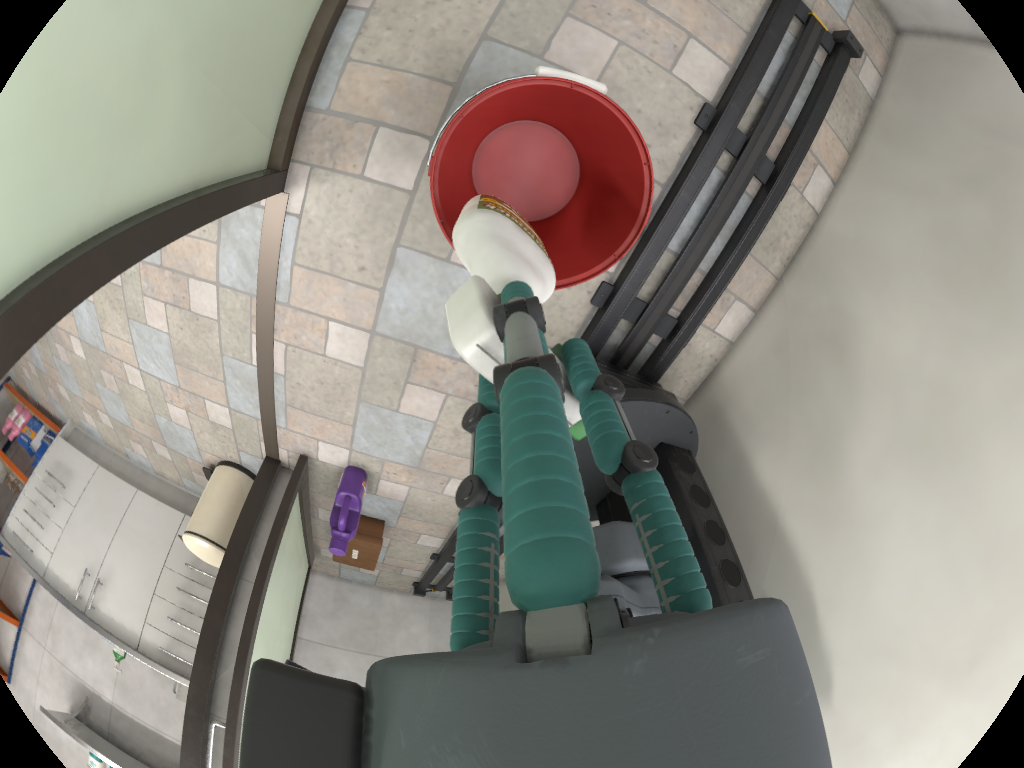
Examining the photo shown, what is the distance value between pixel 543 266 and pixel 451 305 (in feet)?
0.43

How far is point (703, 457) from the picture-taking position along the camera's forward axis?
33.44 inches

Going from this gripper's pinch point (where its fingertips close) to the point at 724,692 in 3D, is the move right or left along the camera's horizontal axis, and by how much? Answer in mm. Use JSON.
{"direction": "right", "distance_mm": 17}

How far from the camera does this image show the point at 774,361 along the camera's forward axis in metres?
0.70

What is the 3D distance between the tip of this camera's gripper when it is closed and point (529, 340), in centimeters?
6.6

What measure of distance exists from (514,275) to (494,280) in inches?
0.53

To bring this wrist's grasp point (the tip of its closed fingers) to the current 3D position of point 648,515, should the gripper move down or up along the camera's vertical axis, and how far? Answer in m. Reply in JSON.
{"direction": "down", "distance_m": 0.059}

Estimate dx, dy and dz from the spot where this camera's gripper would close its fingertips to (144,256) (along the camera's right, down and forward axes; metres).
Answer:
(-0.455, -0.139, 0.067)

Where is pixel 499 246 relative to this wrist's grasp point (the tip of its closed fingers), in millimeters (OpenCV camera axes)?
(-18, -81, 62)

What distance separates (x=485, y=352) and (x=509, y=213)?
20.0 centimetres

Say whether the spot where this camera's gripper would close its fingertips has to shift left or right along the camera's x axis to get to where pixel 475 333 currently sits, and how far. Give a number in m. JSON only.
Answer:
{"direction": "left", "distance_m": 0.025}

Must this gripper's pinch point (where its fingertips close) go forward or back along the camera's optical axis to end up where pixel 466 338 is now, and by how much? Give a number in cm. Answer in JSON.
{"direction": "back", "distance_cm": 2.2}

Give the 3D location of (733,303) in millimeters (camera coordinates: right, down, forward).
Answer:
(569, -207, 774)

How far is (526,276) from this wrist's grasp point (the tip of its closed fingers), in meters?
0.08

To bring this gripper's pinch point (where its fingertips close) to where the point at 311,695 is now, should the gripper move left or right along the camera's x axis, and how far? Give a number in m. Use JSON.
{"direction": "left", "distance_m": 0.043}

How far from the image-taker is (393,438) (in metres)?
1.00

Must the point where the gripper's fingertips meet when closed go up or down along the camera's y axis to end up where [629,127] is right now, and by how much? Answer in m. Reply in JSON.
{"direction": "up", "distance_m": 0.297}

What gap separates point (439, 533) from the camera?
137.4 centimetres

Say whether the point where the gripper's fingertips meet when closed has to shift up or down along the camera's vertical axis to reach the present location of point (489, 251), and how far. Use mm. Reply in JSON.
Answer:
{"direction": "up", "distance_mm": 77}

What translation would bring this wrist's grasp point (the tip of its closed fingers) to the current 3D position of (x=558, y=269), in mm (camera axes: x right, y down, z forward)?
(57, -149, 314)
